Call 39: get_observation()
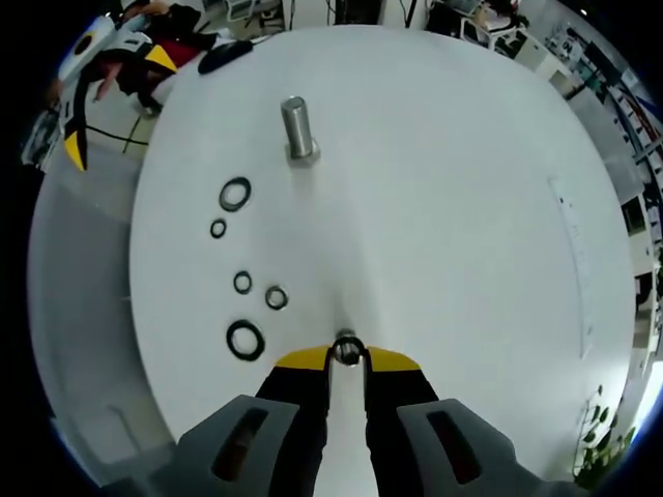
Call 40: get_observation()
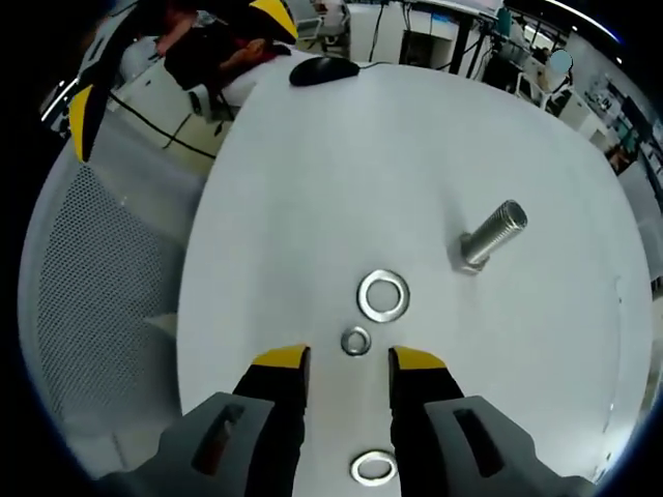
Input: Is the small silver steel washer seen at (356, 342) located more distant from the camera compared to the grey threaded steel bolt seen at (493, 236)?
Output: yes
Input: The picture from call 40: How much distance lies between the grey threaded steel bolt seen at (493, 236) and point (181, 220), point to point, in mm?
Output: 251 millimeters
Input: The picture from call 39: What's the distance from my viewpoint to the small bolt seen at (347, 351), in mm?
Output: 116 millimeters
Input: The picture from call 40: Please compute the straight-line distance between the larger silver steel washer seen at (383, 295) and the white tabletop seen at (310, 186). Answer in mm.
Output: 103 millimeters
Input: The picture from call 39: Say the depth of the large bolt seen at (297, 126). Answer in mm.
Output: 143 millimeters
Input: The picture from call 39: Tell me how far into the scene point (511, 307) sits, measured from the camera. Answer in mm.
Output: 161 millimeters
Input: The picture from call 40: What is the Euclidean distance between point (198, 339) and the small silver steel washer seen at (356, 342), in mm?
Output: 115 millimeters
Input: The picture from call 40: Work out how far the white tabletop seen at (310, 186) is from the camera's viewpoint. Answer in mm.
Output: 173 millimeters
